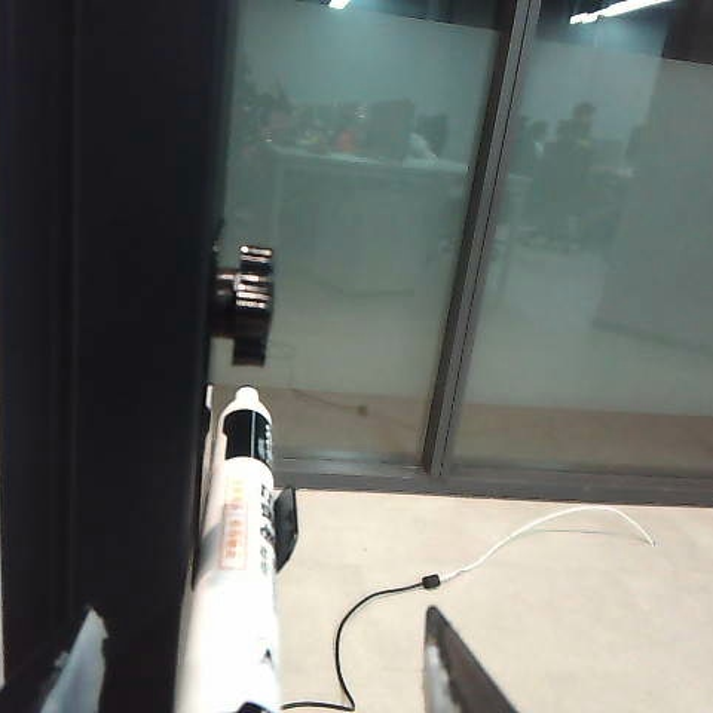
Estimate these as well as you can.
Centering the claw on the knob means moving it 7 millimeters to the left and 28 millimeters up.
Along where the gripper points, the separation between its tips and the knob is 41 millimeters.
